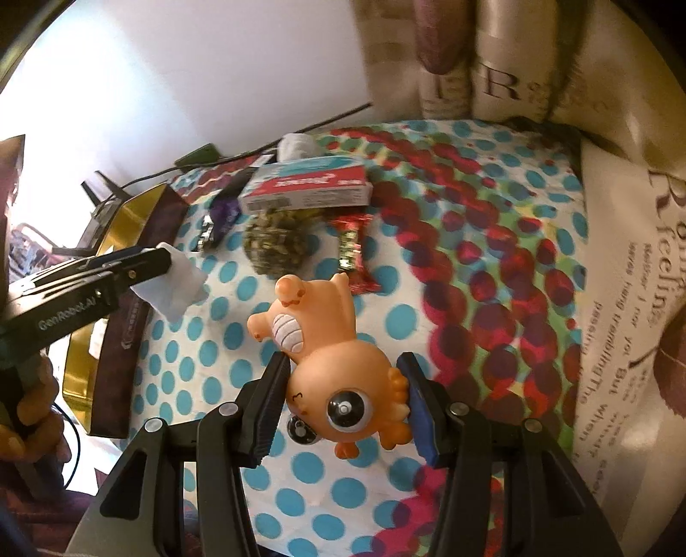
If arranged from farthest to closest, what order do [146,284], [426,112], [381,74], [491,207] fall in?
[426,112] → [381,74] → [491,207] → [146,284]

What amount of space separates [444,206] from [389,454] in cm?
18.9

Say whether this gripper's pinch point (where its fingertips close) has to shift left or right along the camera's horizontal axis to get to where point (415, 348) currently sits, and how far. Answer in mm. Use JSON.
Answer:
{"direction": "right", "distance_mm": 46}

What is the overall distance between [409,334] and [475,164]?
18.5cm

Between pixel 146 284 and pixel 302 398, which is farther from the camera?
pixel 146 284

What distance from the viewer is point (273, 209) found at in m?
0.191

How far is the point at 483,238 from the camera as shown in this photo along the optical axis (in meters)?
0.182

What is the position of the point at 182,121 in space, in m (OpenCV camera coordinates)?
(-0.247, -0.263, 0.289)

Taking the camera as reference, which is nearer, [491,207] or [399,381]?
[399,381]

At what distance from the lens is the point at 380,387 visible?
0.090m

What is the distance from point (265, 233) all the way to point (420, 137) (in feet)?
0.655

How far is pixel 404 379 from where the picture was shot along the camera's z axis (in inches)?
3.65

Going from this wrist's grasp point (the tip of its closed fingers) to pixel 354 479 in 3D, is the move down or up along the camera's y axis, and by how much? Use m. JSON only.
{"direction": "down", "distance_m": 0.086}

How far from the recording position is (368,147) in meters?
0.259

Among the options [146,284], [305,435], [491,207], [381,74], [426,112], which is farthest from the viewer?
[426,112]

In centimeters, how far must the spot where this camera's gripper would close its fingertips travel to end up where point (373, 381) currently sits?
4.0

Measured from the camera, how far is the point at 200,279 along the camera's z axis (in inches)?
7.19

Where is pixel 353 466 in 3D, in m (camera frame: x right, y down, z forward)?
(0.007, 0.114, 0.144)

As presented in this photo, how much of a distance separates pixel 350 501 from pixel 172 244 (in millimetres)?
343

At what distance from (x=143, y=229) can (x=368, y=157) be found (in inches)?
10.75

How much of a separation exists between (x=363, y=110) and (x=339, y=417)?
0.319 m

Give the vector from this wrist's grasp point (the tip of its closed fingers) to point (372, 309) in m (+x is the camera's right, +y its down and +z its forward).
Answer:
(0.020, -0.024, 0.056)

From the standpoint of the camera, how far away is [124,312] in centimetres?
21.9

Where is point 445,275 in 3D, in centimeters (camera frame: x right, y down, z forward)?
(7.4, -1.1, 17.9)

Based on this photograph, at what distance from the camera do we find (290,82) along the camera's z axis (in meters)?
0.243

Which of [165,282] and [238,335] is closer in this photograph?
[165,282]

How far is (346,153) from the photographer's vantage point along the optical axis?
267 millimetres
